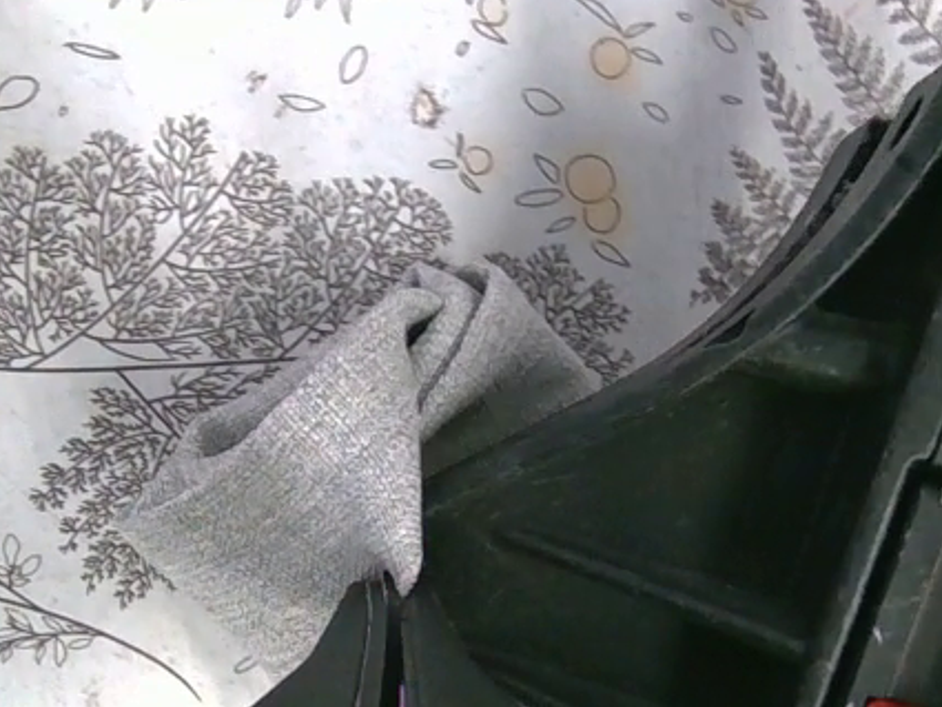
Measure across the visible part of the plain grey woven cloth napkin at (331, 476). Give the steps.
Real span ≈ 7.4 cm
Edge pixels: (197, 601), (524, 298)
Span in the image = sqrt((524 - 197)^2 + (601 - 298)^2) = 446 px
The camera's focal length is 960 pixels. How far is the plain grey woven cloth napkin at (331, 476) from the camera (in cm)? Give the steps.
Distance = focal length * real span / span in the image = 960 * 7.4 / 446 = 15.9 cm
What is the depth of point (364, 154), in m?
0.18
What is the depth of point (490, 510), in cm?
14.2
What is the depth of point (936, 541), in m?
0.12
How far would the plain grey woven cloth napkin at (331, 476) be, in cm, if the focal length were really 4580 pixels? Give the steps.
Distance = focal length * real span / span in the image = 4580 * 7.4 / 446 = 76.0 cm
